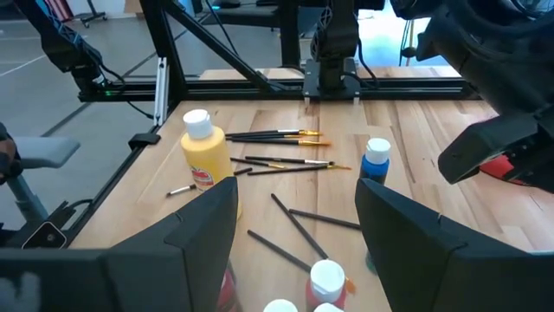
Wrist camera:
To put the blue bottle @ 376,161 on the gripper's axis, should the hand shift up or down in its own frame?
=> To aim directly at the blue bottle @ 376,161, the end effector must shift, in its own frame, down.
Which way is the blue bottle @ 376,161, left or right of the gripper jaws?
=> Hmm, right.
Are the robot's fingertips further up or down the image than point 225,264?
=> In the image, the robot's fingertips appear further up.
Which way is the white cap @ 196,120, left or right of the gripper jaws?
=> Hmm, left.
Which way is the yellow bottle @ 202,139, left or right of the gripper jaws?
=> Hmm, left.
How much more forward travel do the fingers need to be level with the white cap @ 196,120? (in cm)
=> About 19.2 cm, forward only.
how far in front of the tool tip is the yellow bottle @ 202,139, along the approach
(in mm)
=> Still 196 mm.
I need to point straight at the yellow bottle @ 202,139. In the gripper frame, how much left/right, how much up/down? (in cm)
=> The gripper should go 8.9 cm to the left and 3.4 cm down.
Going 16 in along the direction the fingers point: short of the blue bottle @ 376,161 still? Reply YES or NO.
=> NO.
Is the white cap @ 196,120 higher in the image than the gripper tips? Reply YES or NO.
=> YES.
